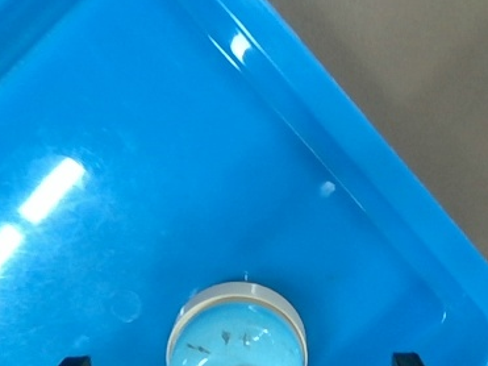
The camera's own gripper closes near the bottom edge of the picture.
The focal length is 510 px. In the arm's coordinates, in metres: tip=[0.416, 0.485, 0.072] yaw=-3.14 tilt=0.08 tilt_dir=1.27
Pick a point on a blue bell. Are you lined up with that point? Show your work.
Blue bell: pixel (236, 357)
Where the gripper would land: (254, 276)
Offset right in the image ≈ -0.006 m
Offset up in the image ≈ -0.021 m
Image right, in the arm's axes = (cos(yaw), sin(yaw)) = (cos(-3.14), sin(-3.14)) = (-1.000, -0.002)
Image up, in the arm's axes = (-sin(yaw), cos(yaw)) = (0.002, -1.000)
Move = offset right · image right + offset up · image up = -0.006 · (-1.000, -0.002) + (-0.021) · (0.002, -1.000) = (0.006, 0.021) m
New position = tip + move = (0.416, 0.485) + (0.006, 0.021) = (0.422, 0.506) m
Length of the move = √(0.006² + 0.021²) = 0.022 m
Lined up (within 0.02 m)? 0.022 ≥ 0.02, so no
